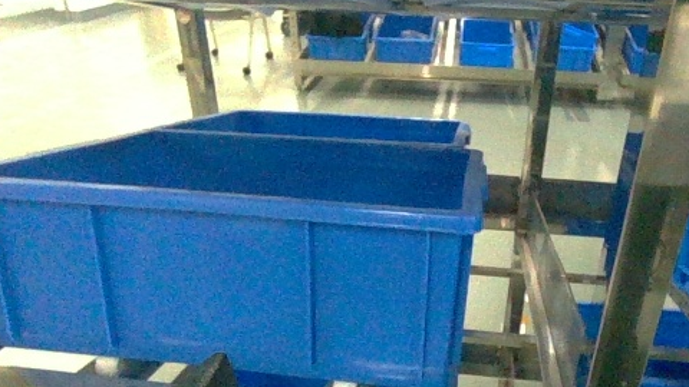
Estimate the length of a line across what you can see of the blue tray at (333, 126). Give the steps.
True size ≈ 47.0 cm
Endpoints: (197, 119), (470, 134)
Size in pixels = √((470 − 197)² + (134 − 119)²) = 273 px
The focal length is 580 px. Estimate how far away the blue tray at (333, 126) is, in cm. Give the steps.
Depth = focal length × true size / size in pixels = 580 × 47.0 / 273 = 99.9 cm
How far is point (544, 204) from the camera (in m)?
1.17
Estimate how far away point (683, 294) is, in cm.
72.9
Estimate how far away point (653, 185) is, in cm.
33.6
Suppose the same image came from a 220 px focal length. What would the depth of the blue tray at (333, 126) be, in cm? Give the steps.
Depth = focal length × true size / size in pixels = 220 × 47.0 / 273 = 37.9 cm
